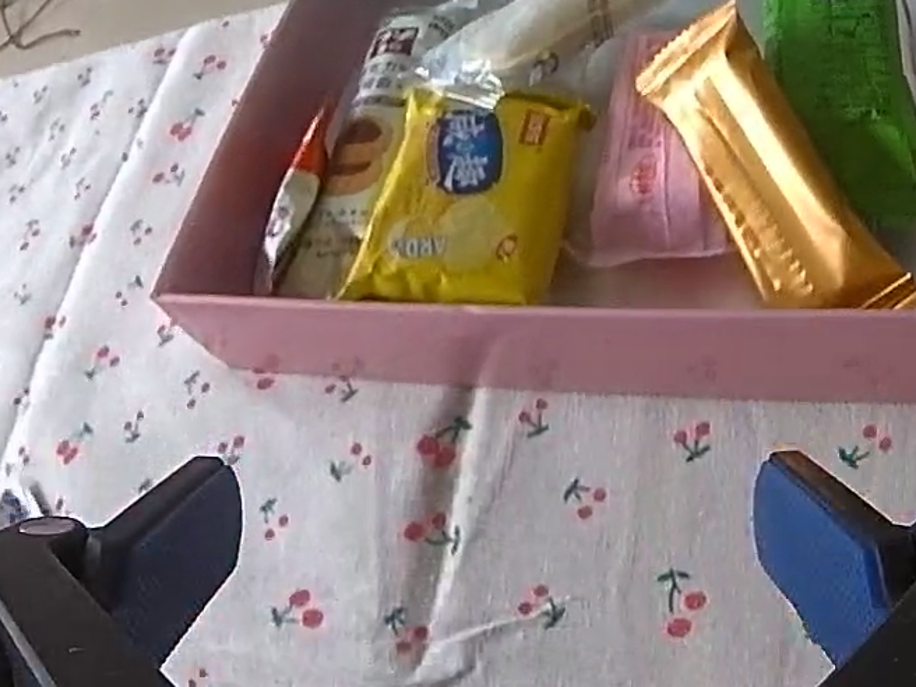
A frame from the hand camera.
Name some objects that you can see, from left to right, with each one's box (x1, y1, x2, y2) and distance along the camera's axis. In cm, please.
- clear plastic snack package: [278, 0, 476, 299]; 34.7 cm
- yellow snack package: [338, 88, 589, 306]; 29.8 cm
- pink snack package: [579, 31, 732, 267]; 29.6 cm

